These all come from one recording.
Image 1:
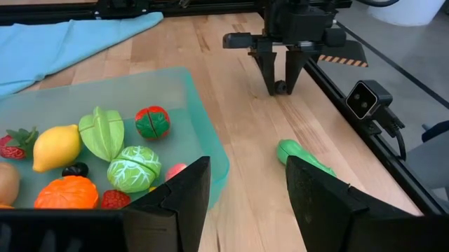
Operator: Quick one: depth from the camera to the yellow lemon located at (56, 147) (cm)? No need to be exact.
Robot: 25
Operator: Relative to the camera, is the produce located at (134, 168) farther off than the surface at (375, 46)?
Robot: No.
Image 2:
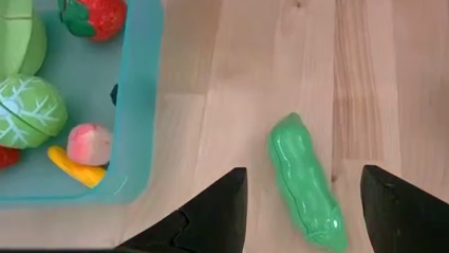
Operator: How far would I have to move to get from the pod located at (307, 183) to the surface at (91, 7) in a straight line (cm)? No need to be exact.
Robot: 20
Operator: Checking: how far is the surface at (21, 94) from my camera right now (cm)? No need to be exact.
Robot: 23
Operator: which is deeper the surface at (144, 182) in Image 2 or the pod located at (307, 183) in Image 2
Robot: surface at (144, 182) in Image 2
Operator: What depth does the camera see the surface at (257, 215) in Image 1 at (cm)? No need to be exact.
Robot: 24
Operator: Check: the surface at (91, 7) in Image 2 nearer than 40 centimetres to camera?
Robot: Yes.
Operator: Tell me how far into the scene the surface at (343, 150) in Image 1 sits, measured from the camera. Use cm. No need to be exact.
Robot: 30
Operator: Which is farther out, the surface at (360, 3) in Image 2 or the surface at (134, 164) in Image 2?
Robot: surface at (360, 3) in Image 2
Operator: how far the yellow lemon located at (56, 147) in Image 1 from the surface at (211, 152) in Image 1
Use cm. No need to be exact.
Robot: 18
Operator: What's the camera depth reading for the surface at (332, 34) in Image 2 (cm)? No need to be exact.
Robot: 26
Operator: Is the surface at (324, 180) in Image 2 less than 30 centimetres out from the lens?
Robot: Yes.
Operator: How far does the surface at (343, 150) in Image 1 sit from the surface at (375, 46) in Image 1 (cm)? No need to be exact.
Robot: 269
